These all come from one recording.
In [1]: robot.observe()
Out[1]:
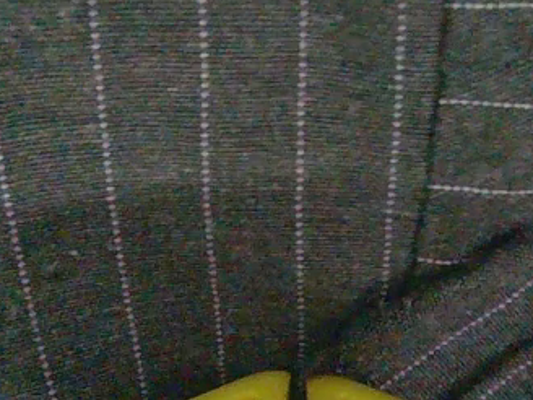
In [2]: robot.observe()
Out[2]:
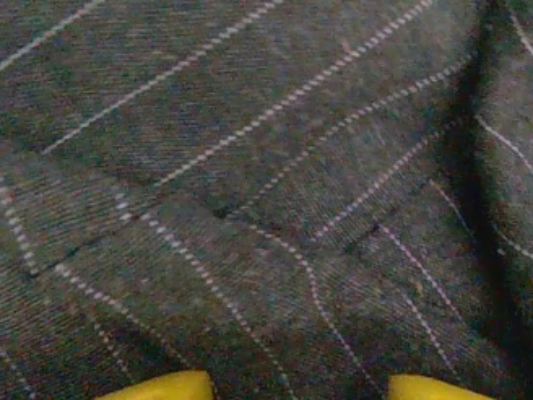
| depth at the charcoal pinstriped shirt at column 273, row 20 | 9.2 centimetres |
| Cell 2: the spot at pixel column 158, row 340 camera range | 8.9 centimetres |
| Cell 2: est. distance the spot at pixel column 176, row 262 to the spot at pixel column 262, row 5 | 3.9 centimetres |
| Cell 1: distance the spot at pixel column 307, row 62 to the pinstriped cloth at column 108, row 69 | 2.5 centimetres |
